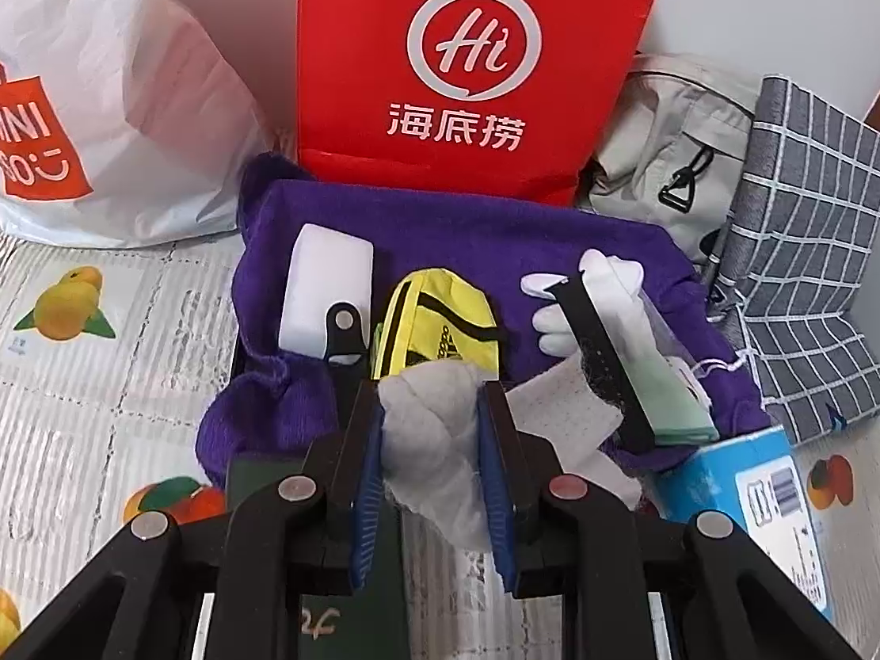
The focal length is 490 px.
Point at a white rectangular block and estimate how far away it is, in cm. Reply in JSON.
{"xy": [325, 292], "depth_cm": 28.3}
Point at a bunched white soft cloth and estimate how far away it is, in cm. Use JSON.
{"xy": [437, 434], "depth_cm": 11.1}
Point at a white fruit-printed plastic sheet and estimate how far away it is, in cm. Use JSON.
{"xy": [66, 379], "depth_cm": 24.9}
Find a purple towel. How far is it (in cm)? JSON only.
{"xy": [478, 237], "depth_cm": 38.1}
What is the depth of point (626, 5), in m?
0.26
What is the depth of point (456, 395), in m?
0.12
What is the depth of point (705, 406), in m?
0.28
